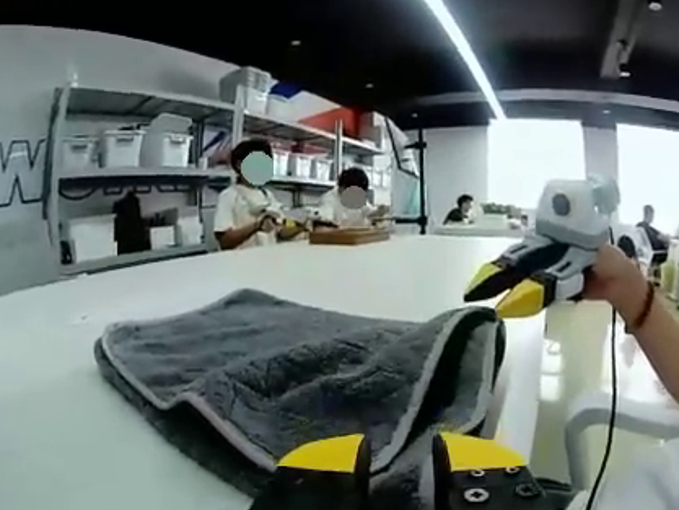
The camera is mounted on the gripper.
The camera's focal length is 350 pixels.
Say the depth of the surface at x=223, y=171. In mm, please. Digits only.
2569
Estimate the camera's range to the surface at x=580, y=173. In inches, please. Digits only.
182.5
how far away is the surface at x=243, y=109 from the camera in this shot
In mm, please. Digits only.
2689
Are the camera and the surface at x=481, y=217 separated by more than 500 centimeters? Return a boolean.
false
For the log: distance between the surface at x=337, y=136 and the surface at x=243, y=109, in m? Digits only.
1.412
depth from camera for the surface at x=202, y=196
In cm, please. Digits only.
309.8
